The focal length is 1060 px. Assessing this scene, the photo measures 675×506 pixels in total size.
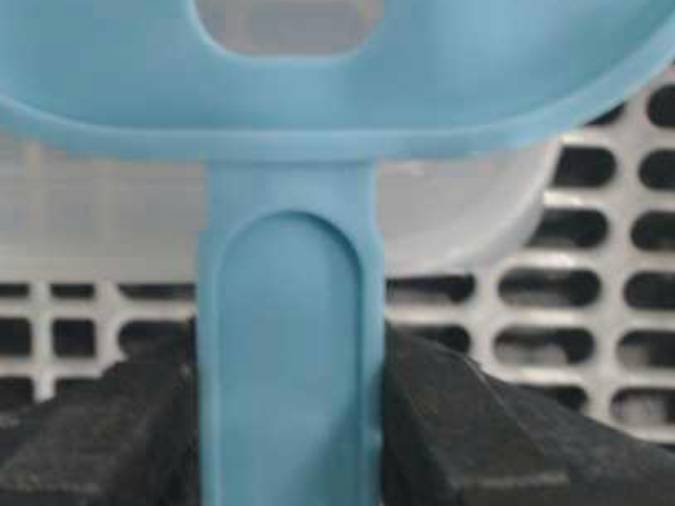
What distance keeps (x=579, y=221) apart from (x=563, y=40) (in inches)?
4.39

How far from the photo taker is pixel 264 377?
0.14 metres

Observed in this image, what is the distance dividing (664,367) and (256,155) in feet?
0.51

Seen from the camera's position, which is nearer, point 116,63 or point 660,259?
point 116,63

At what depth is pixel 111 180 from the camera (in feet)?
0.51

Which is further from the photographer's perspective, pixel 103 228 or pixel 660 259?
pixel 660 259

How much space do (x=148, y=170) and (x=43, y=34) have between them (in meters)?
0.03

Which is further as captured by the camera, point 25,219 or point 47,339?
point 47,339

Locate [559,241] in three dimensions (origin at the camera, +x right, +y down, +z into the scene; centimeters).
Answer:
(5.2, -0.3, 24.8)

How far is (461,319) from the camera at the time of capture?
246 millimetres

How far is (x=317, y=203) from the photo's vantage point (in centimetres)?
14.0

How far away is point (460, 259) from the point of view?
160 mm

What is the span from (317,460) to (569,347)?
12.4 cm

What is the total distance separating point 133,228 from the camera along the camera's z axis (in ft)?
0.52

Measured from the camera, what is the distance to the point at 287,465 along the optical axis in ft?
0.48

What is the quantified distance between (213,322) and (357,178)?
0.090ft

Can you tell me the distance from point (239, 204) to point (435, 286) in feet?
0.38

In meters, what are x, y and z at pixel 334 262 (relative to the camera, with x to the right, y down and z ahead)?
(0.000, 0.001, 0.143)

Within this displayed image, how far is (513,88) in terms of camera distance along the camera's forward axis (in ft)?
0.46

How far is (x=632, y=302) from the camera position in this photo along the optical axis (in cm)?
25.3

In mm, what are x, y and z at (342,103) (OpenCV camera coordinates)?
(1, -20, 140)
